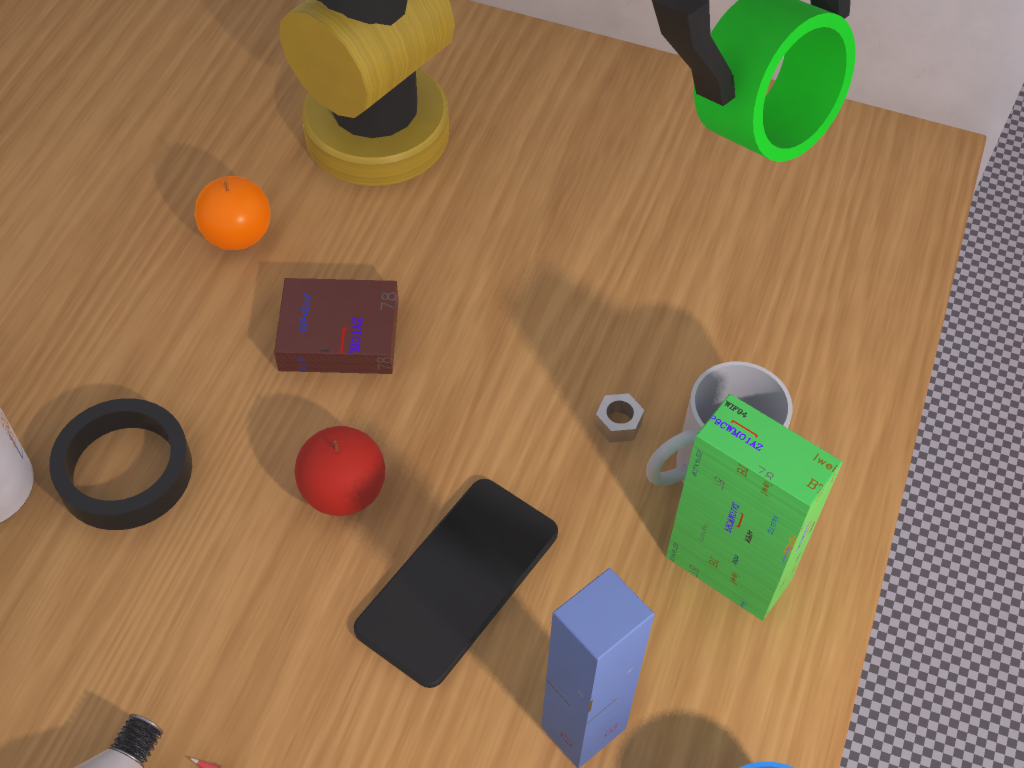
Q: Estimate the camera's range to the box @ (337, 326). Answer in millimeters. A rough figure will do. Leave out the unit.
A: 1058
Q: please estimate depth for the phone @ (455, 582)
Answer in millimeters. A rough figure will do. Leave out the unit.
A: 960
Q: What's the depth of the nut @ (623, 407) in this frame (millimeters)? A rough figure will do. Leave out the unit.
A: 1044
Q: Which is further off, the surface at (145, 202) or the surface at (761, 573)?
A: surface at (145, 202)
